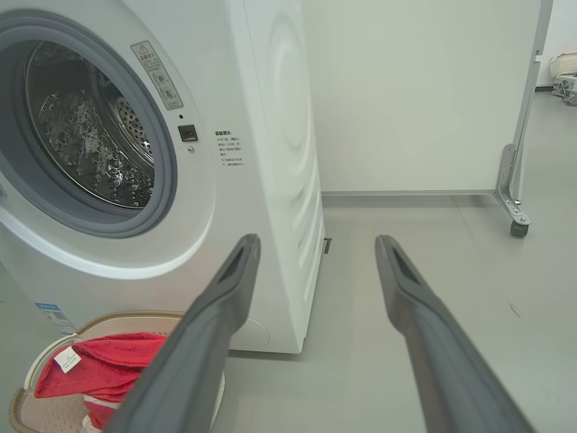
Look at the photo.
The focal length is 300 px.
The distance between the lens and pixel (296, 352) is 556mm.
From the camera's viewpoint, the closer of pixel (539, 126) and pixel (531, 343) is pixel (531, 343).
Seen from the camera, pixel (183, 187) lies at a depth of 429mm.
